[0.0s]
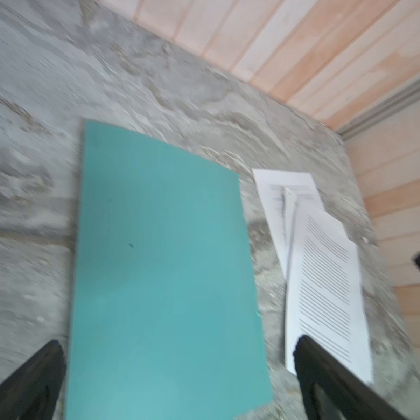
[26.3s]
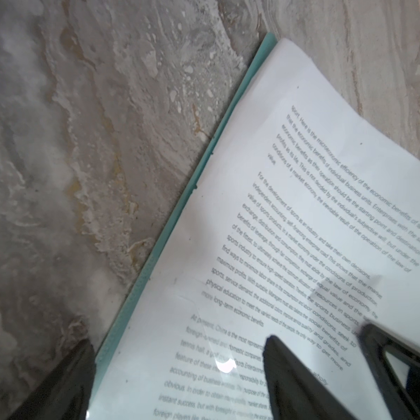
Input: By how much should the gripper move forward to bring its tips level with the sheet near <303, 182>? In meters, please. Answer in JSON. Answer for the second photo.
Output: {"answer_m": 0.090}
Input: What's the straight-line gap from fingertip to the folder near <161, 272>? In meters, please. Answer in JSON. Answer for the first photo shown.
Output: {"answer_m": 0.182}
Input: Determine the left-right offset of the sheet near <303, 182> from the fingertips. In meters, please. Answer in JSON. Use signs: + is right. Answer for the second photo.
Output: {"right_m": 0.087}
